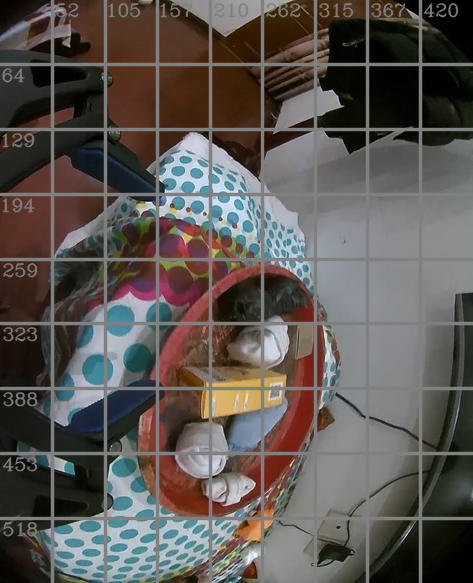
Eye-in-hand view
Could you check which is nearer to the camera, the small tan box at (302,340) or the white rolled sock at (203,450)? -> The white rolled sock.
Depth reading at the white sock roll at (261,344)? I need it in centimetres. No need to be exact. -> 20 cm.
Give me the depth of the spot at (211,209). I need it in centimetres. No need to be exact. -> 38 cm.
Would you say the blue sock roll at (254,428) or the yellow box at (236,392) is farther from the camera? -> The blue sock roll.
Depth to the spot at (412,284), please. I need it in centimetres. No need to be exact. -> 42 cm.
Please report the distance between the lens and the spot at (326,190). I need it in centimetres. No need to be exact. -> 76 cm.
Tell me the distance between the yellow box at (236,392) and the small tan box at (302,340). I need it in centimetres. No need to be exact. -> 14 cm.
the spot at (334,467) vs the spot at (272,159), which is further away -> The spot at (272,159).
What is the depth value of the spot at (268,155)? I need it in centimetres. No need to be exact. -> 124 cm.
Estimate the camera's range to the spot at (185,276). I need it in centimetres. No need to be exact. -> 20 cm.
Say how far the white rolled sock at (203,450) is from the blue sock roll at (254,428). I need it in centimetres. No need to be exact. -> 8 cm.
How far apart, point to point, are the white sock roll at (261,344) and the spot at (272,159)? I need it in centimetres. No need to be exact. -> 130 cm.
